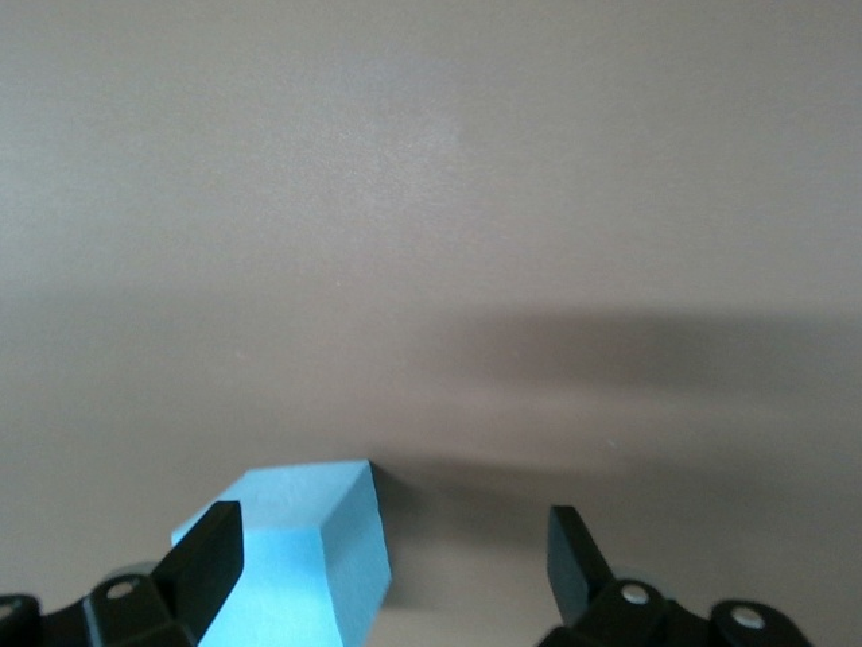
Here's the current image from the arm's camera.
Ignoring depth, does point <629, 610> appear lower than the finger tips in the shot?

Yes.

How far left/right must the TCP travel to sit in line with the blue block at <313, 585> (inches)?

Something like 1.2in to the left.

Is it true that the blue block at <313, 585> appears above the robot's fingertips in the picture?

No.

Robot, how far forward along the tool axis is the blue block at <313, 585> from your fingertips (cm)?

1.1cm ahead.

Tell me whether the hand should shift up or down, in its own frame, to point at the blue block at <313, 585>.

You'd move down.

